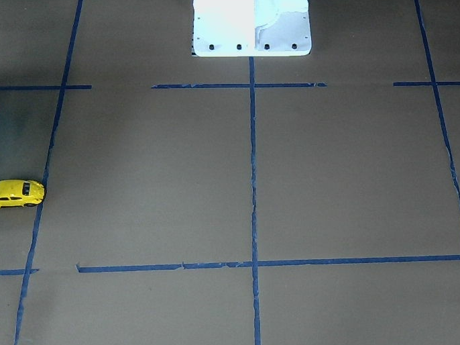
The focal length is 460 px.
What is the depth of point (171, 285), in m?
0.811
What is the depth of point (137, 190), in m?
0.885
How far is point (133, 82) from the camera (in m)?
0.985
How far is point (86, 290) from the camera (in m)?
0.806
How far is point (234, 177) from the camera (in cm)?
90.3
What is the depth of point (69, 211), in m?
0.858
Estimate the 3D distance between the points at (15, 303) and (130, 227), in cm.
22.4
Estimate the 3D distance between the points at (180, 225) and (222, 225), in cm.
7.9
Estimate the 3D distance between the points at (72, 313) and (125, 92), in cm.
46.1
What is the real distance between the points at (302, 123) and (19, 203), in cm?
55.9
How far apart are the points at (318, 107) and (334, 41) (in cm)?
19.0
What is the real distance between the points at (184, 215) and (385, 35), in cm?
62.1
